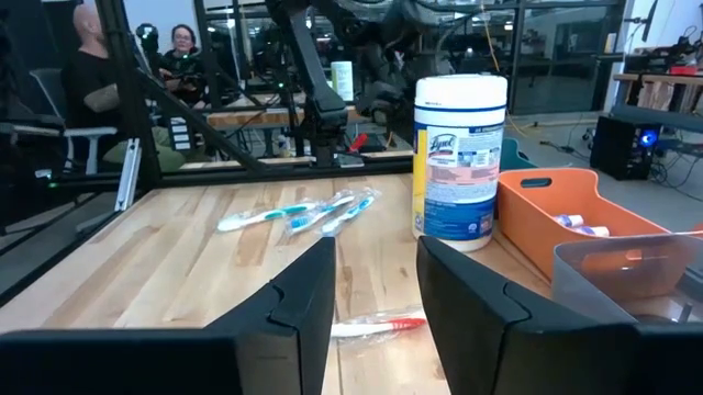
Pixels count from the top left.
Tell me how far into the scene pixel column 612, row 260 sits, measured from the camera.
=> around 0.32 metres
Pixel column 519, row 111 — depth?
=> around 4.38 metres
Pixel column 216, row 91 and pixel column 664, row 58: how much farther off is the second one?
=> around 0.98 metres
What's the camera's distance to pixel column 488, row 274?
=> around 0.08 metres
